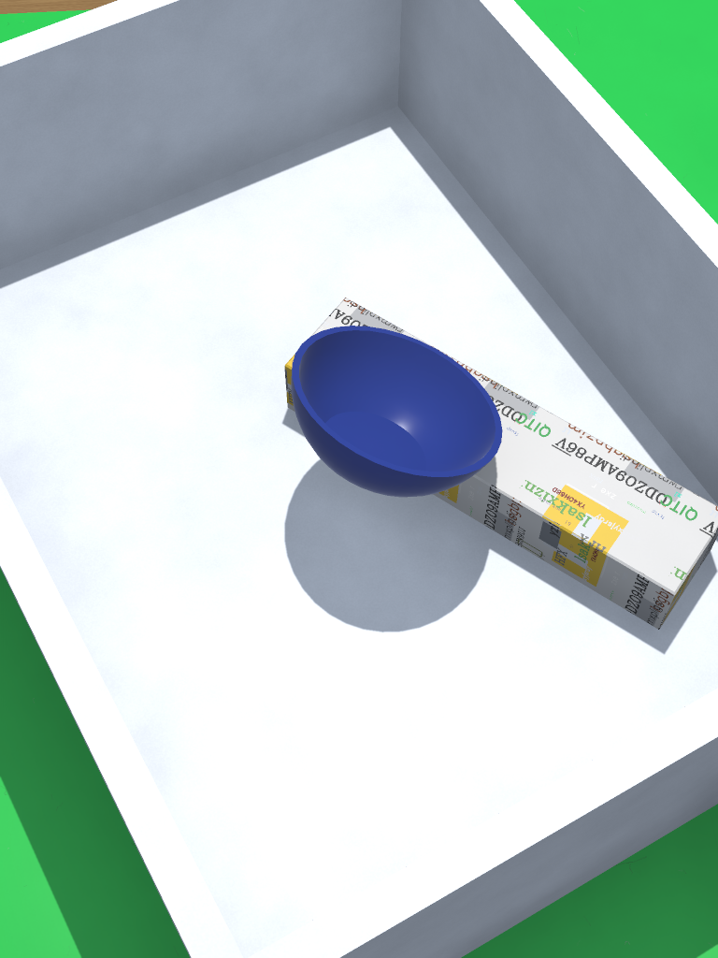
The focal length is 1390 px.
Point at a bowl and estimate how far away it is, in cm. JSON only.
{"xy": [392, 412], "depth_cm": 59.0}
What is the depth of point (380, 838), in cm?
53.6
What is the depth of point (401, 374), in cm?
59.1
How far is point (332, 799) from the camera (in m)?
0.544
